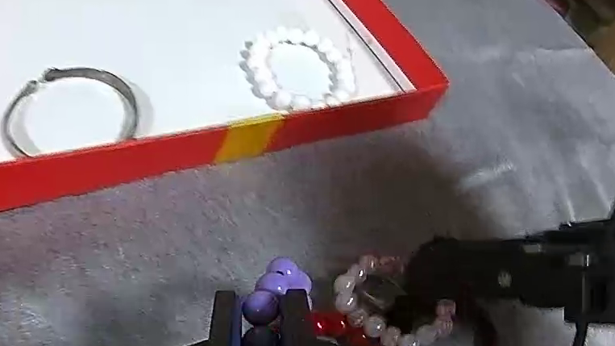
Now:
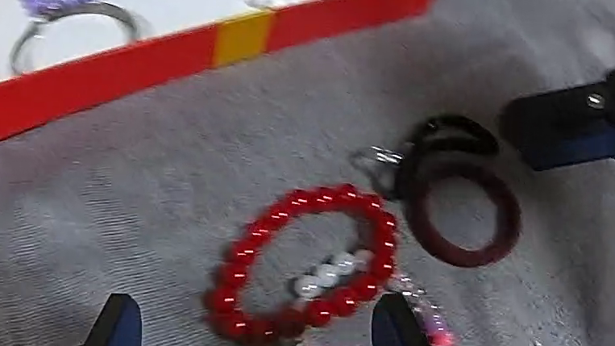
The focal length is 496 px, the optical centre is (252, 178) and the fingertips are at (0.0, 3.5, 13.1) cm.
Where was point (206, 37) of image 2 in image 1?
[210, 139]
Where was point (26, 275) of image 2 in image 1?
out of view
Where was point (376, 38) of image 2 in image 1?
[376, 143]
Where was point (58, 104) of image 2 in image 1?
[49, 188]
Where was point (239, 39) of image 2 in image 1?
[243, 140]
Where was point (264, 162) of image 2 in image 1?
[257, 278]
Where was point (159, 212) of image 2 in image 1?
[148, 323]
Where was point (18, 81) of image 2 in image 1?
[9, 165]
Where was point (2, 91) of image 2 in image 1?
out of view
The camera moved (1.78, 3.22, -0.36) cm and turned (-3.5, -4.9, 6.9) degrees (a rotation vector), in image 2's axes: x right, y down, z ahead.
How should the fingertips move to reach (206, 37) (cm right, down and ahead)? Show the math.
Same point in image 1: (210, 139)
Lens distortion: small
Without the rotation = (210, 139) rotated by (3.5, 4.9, -6.9) degrees = (246, 111)
Shift in y = 111 − 37 = 74 px
Pixels from centre = 111 − 178 = -67 px
Depth = (focal length × move down − pixels from centre × move ahead) / shift = (496 × 3.22 − (-67) × (-0.36)) / 74 = (1597.12 − 24.12) / 74 = 1573 / 74 = 21.3 cm
Right of the camera ≈ -2.0 cm
Down from the camera ≈ -6.3 cm
Offset = (right, down, depth) − fingertips = (-2.0, -6.3, 21.3) − (0.0, 3.5, 13.1) = (-2.0, -9.8, 8.2) cm
Between the fingers? no
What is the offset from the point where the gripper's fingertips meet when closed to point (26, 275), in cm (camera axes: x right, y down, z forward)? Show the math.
Same point in image 1: out of view, so can't triangulate
Depth ≈ 16.0 cm
Right of the camera ≈ -8.0 cm
Down from the camera ≈ 3.4 cm
Offset = (right, down, depth) − fingertips = (-8.0, 3.4, 16.0) − (0.0, 3.5, 13.1) = (-8.0, -0.1, 2.9) cm
Between the fingers? no
